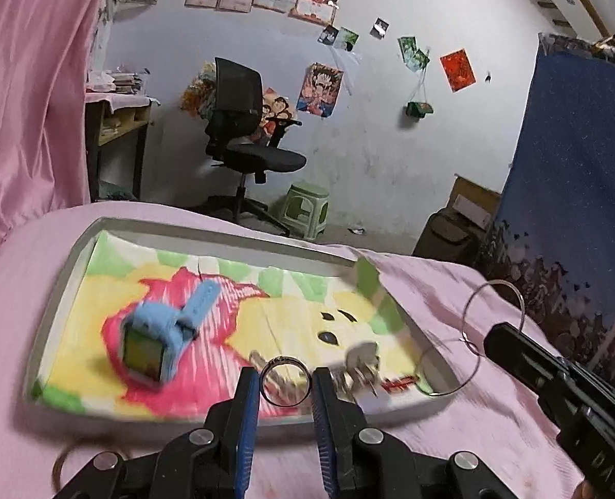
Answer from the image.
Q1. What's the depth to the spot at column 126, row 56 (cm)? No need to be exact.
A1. 143

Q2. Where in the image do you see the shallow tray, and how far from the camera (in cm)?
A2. column 52, row 309, 17 cm

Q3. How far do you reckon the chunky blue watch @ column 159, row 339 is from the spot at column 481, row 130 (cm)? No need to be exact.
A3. 304

